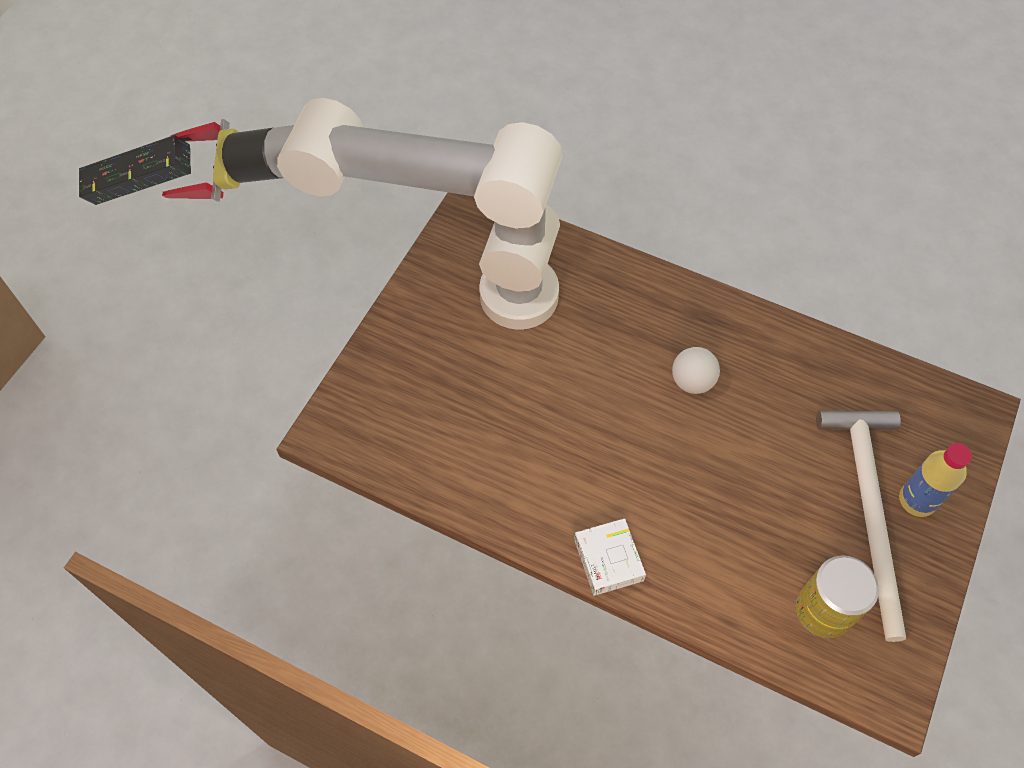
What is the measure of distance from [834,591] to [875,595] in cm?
4.8

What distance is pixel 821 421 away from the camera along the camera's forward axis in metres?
1.427

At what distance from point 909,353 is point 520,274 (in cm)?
139.4

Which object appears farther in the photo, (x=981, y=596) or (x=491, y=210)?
(x=981, y=596)

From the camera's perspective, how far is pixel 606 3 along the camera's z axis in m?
3.021

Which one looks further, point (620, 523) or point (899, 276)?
point (899, 276)

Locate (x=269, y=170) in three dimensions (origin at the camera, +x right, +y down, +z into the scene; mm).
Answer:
(-338, -297, 1421)

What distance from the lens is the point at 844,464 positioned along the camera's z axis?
1421 mm

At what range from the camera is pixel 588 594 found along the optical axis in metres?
1.329

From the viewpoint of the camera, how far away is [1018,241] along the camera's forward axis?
2.603 meters

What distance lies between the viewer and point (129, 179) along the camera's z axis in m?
1.516

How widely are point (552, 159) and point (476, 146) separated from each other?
99mm

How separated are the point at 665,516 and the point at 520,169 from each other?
50.1cm

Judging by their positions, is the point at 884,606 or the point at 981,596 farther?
the point at 981,596

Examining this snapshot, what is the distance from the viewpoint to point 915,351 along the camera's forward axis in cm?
244.3

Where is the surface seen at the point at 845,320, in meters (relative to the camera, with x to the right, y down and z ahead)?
(0.812, -0.155, 2.484)

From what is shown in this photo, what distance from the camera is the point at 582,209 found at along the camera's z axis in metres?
2.646
